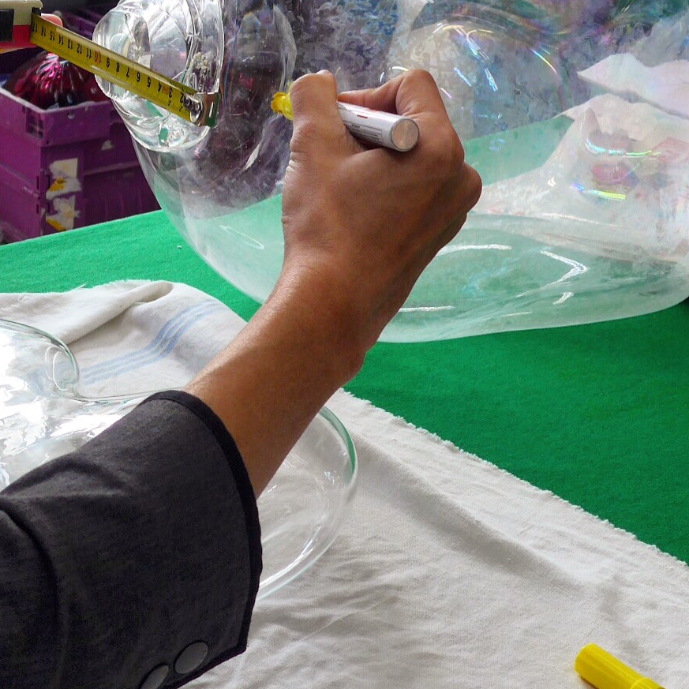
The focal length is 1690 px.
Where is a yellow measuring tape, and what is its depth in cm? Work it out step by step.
Location: (123, 73)
Edges: (31, 27), (214, 116)
Apparent size = √((214 - 31)² + (116 - 27)²) = 203 px
Actual size ≈ 11.7 cm
Depth = focal length × actual size / apparent size = 1690 × 11.7 / 203 = 97.4 cm
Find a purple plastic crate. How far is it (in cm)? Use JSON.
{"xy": [27, 156], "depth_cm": 196.7}
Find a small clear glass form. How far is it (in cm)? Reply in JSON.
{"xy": [27, 416], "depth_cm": 98.9}
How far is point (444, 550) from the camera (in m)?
0.92
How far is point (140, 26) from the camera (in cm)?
101.7
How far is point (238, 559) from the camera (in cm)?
74.4
